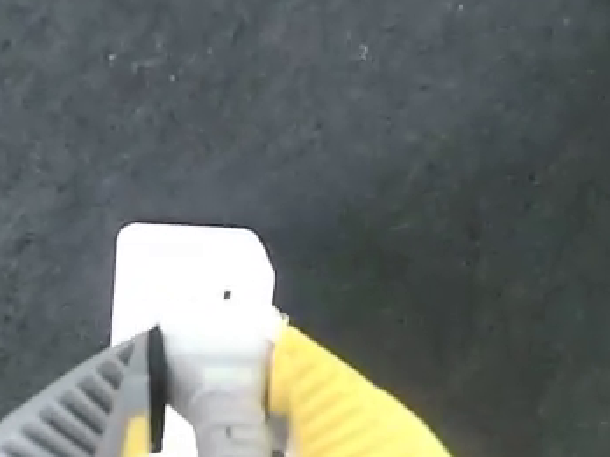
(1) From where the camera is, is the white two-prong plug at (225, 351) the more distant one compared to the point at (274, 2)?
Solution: No
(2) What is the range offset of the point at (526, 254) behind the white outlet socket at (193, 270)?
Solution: 31 millimetres
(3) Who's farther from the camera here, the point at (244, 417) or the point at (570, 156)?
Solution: The point at (570, 156)
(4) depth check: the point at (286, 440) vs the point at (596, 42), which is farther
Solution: The point at (596, 42)
